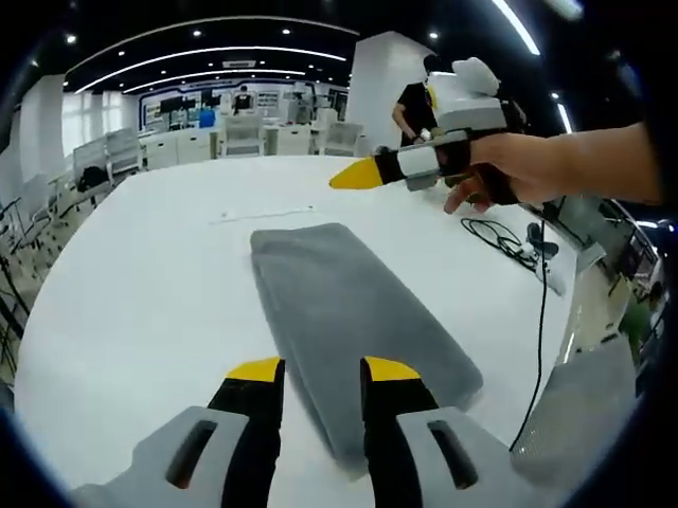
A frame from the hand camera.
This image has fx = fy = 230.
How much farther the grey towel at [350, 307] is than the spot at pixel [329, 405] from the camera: 92mm.
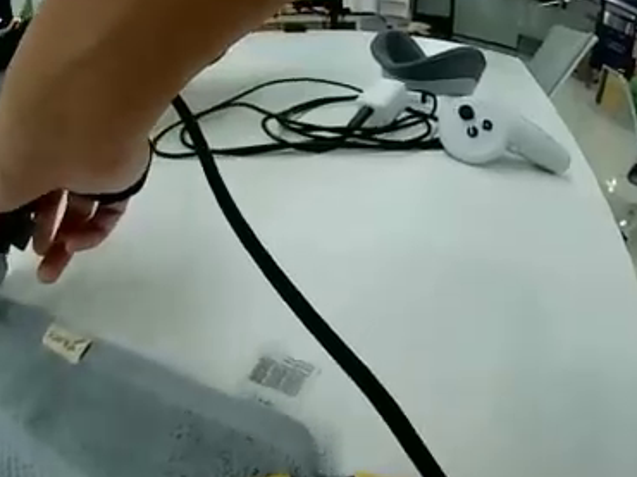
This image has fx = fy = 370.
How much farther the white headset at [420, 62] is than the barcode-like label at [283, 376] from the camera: 268mm.
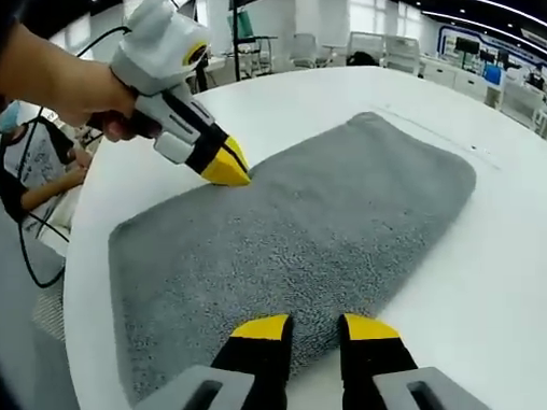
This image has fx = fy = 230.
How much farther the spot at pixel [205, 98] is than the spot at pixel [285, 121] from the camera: 214mm.
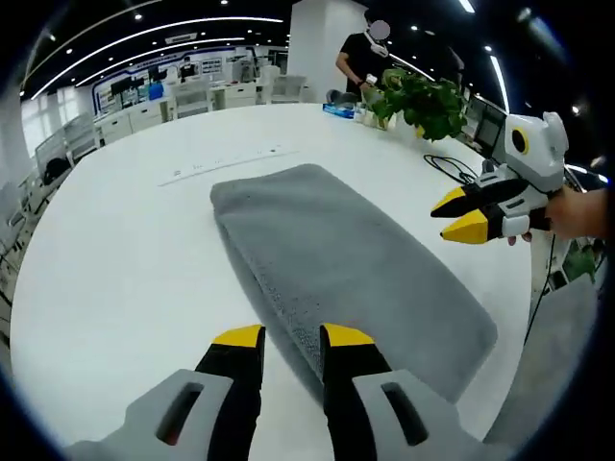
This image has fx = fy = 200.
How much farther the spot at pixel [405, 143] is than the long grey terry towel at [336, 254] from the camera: 415mm.
